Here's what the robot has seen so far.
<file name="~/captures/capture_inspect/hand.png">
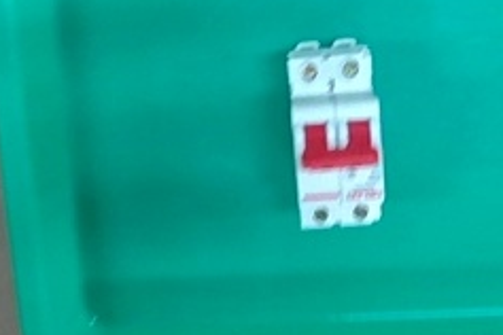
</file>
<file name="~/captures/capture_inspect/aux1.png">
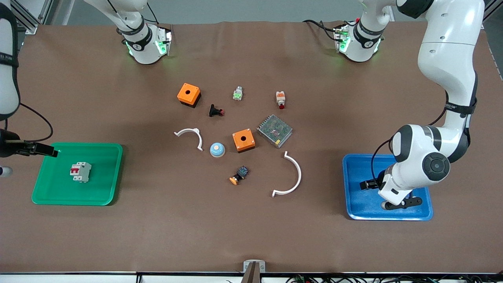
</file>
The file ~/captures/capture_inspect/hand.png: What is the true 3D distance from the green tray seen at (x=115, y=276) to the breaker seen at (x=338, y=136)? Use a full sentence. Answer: The estimated distance from the breaker seen at (x=338, y=136) to the green tray seen at (x=115, y=276) is 6 inches.
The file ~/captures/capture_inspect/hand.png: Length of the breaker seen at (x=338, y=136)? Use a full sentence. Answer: The maximum extent of the breaker seen at (x=338, y=136) is roughly 3 inches.
